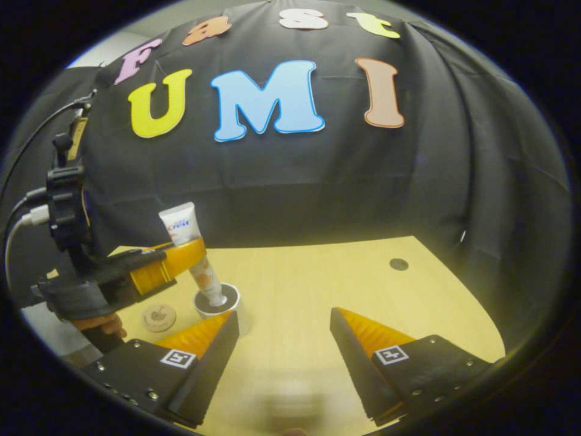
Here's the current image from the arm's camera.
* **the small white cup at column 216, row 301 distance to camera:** 248 mm
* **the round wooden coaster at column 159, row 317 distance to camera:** 283 mm
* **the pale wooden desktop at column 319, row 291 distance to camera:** 385 mm
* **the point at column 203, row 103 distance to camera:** 498 mm
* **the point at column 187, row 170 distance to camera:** 587 mm
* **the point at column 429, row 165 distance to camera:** 533 mm
